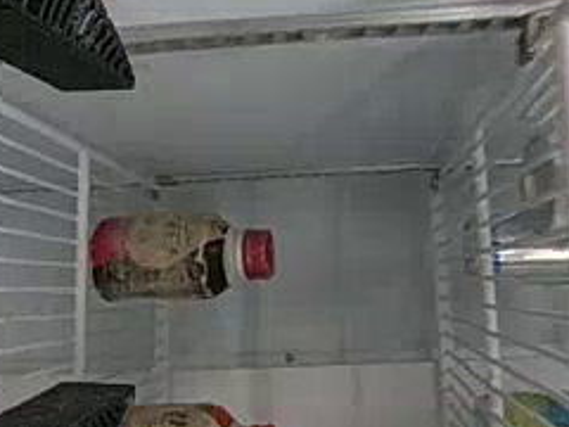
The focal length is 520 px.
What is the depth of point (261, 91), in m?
0.298
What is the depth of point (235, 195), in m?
0.534
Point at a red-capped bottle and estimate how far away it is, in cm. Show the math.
Position in the image: (174, 255)
Edges: (91, 257), (273, 252)
Size in the image = sqrt((273 - 91)^2 + (257 - 252)^2) = 182 px
Real size: about 13.0 cm
Depth = focal length * real size / size in the image = 520 * 13.0 / 182 = 37.1 cm
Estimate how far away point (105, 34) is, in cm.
15.5
